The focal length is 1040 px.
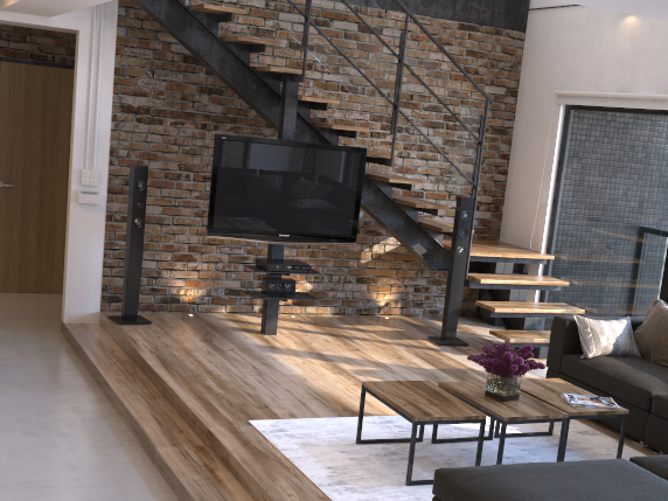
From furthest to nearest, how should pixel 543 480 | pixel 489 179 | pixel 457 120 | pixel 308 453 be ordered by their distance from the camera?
1. pixel 489 179
2. pixel 457 120
3. pixel 308 453
4. pixel 543 480

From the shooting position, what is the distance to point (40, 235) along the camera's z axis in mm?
9829

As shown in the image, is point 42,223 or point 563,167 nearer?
point 563,167

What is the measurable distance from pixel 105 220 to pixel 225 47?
65.4 inches

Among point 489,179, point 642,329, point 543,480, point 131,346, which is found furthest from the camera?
point 489,179

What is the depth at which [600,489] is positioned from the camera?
405cm

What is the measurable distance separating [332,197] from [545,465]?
3983 millimetres

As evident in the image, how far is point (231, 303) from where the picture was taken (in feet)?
28.9

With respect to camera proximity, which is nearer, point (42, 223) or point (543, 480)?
point (543, 480)

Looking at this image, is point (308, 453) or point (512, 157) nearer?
point (308, 453)

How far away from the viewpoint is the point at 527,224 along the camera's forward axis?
368 inches

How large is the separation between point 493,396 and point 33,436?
2.57 m

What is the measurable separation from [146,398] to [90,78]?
2.85 meters

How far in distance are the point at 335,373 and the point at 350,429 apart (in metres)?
1.29

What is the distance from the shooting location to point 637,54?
8070 mm

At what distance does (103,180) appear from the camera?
324 inches

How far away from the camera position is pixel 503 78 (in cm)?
950

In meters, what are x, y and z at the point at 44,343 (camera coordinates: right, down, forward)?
(-2.20, 0.72, 7.98)

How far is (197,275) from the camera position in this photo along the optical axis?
865 cm

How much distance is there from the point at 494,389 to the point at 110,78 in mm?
4269

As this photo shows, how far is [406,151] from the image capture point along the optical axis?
9.22 meters

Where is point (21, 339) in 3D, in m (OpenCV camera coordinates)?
(-2.40, 0.69, 8.05)

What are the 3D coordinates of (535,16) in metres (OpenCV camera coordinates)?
(1.82, -2.10, 9.38)
